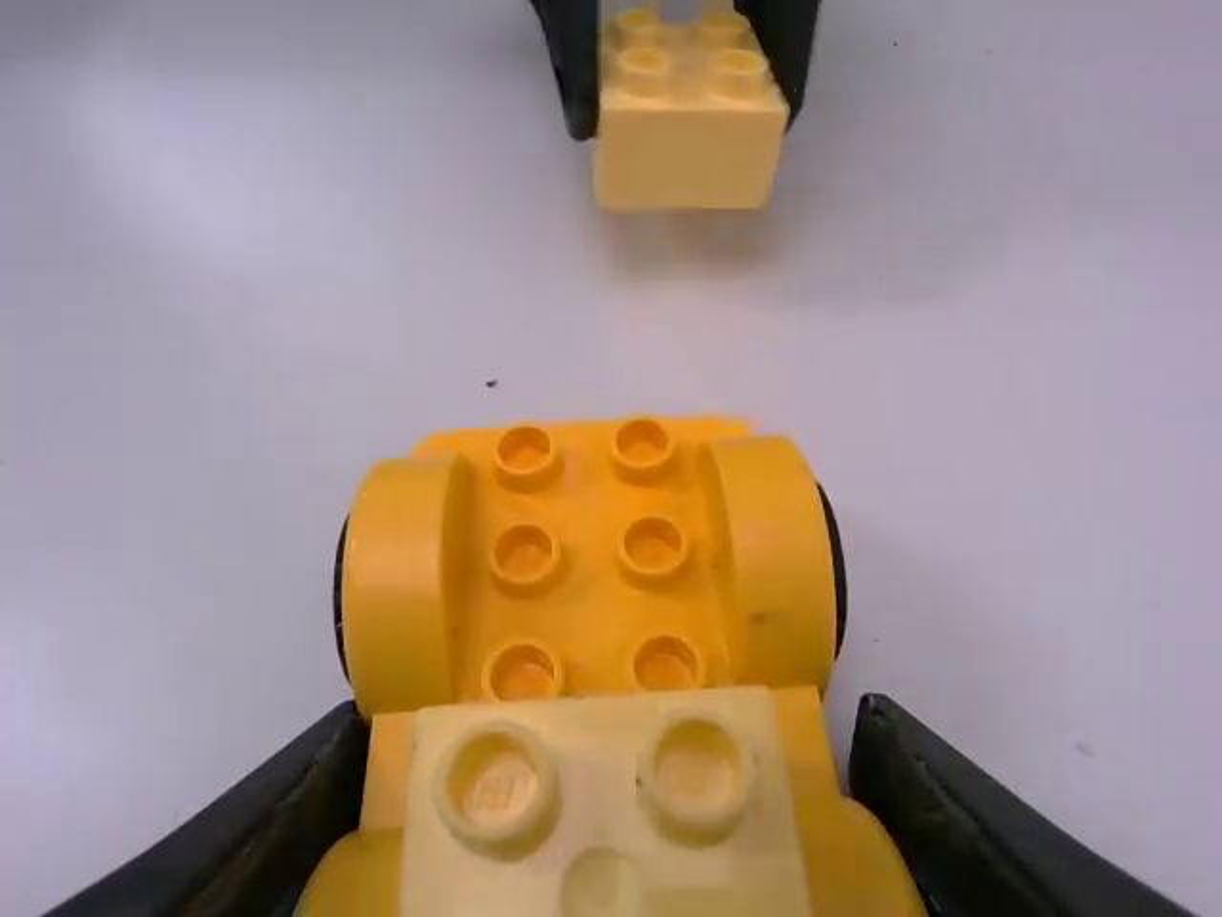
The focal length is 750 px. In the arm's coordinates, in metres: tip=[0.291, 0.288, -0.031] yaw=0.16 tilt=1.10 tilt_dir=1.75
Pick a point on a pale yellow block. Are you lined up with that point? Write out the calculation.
Pale yellow block: at (690, 159)
Going straight down, the gripper lands at: (618, 741)
Gap right in the image ≈ 0.015 m
Gap up in the image ≈ 0.095 m
Image right, in the arm's axes = (cos(yaw), sin(yaw)) = (cos(0.16), sin(0.16)) = (0.987, 0.159)
Image up, in the arm's axes = (-sin(yaw), cos(yaw)) = (-0.159, 0.987)
Move = gap right × image right + gap up × image up = 0.015 × (0.987, 0.159) + 0.095 × (-0.159, 0.987) = (0.000, 0.096) m
Goal = tip + move = (0.291, 0.288) + (0.000, 0.096) = (0.291, 0.384) m
Length of the move = √(0.000² + 0.096²) = 0.096 m
Lined up (within 0.02 m)? 0.096 ≥ 0.02, so no
